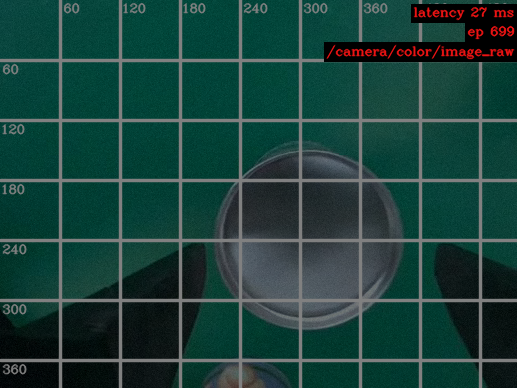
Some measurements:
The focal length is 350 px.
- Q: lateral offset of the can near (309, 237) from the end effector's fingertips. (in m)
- 0.004 m to the left
